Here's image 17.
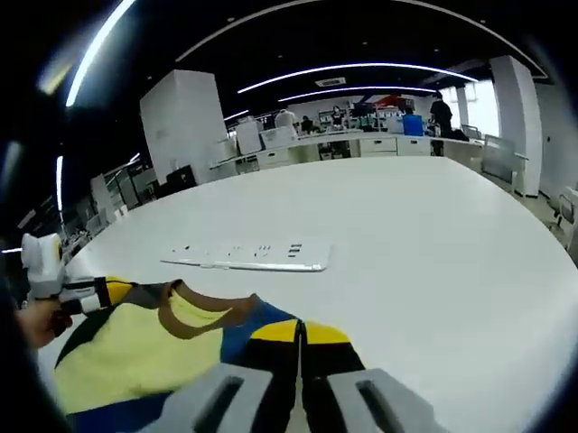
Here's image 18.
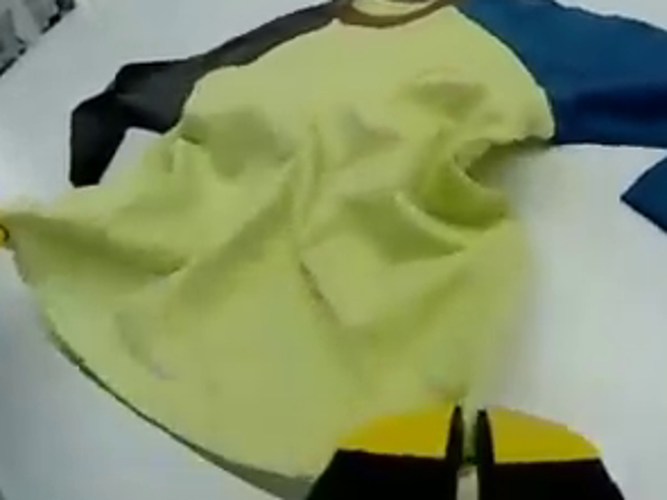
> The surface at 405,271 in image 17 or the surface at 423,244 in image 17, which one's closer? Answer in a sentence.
Between the surface at 423,244 in image 17 and the surface at 405,271 in image 17, the one that comes first in depth is the surface at 405,271 in image 17.
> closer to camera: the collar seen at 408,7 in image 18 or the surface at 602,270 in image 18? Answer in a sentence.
From the camera's viewpoint, the closer of the collar seen at 408,7 in image 18 and the surface at 602,270 in image 18 is the surface at 602,270 in image 18.
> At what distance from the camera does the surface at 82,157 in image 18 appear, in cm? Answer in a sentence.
The camera is separated from the surface at 82,157 in image 18 by 41.2 cm.
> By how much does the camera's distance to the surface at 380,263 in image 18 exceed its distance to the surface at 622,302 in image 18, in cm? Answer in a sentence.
The additional distance from the camera to the surface at 380,263 in image 18, beyond the surface at 622,302 in image 18, is 5.0 cm.
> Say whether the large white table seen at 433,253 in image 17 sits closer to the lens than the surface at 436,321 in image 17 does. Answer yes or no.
No
